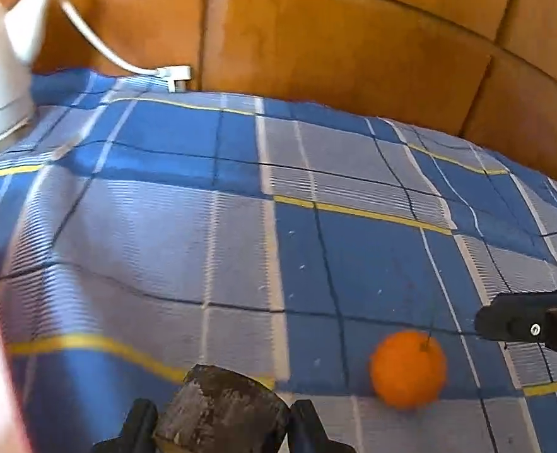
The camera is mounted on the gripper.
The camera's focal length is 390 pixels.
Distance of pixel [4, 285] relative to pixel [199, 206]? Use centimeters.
Roughly 14.2 cm.
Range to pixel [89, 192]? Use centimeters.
Its depth is about 25.4 cm.
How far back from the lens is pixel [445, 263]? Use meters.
Its depth is about 0.296 m.
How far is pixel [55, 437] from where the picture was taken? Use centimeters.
Depth: 12.5 cm.
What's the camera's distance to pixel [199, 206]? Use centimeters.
Looks like 27.2 cm.
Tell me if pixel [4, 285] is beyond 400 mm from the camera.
Nope
